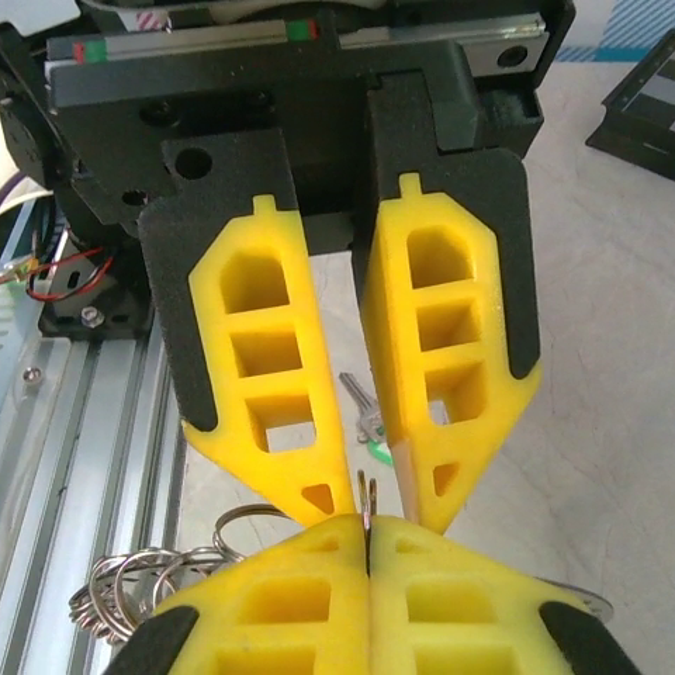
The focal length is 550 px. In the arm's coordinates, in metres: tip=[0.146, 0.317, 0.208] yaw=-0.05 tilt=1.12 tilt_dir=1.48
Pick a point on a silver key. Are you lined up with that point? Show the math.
Silver key: at (369, 414)
Going straight down, the gripper lands: below the picture
Gap right in the picture ≈ 0.019 m
Gap up in the picture ≈ 0.136 m
Picture right, in the arm's axes = (cos(yaw), sin(yaw)) = (cos(-0.05), sin(-0.05)) = (0.999, -0.050)
Picture up, in the arm's axes = (-sin(yaw), cos(yaw)) = (0.050, 0.999)
Move = gap right × picture right + gap up × picture up = 0.019 × (0.999, -0.050) + 0.136 × (0.050, 0.999) = (0.026, 0.135) m
Goal = tip + move = (0.146, 0.317) + (0.026, 0.135) = (0.172, 0.452) m
Length of the move = √(0.026² + 0.135²) = 0.137 m
Lined up (within 0.02 m)? 0.137 ≥ 0.02, so no
